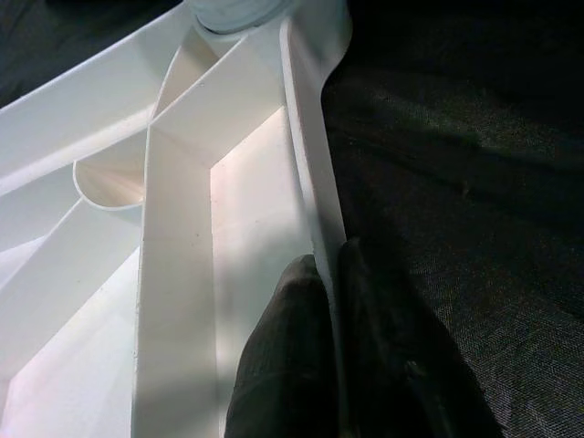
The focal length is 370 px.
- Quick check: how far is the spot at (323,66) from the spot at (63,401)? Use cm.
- 17.3 centimetres
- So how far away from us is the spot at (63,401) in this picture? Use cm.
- 15.8 centimetres
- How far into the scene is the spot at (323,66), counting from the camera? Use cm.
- 12.6 centimetres
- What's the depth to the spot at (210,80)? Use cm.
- 13.4 centimetres
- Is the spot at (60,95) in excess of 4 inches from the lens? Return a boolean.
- true
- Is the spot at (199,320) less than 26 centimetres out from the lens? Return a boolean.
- true
